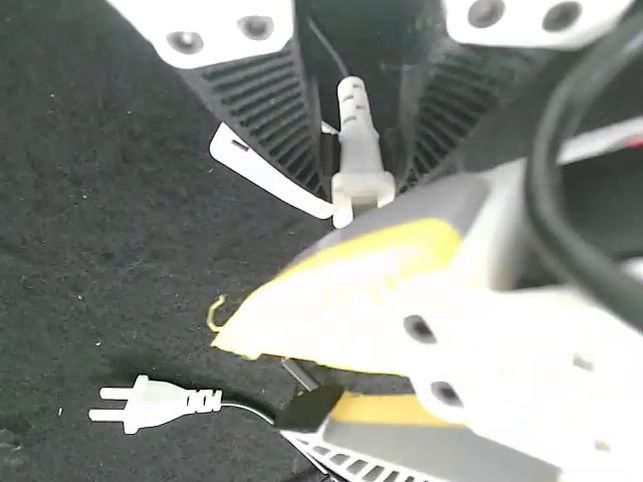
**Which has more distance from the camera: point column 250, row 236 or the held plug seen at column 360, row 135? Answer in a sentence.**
The farther one is point column 250, row 236.

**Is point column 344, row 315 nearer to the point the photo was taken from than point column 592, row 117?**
Yep.

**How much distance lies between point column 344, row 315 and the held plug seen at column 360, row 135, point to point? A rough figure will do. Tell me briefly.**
Best guess: 64 mm.

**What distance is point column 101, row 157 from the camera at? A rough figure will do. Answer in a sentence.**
I'd estimate 179 mm.

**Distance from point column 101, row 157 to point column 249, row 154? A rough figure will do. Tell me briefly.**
66 mm or so.

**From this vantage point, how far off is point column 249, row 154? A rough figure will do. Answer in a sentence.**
I'd say 156 mm.

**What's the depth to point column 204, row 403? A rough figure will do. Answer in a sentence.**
Its depth is about 201 mm.

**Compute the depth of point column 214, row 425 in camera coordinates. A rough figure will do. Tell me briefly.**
About 211 mm.

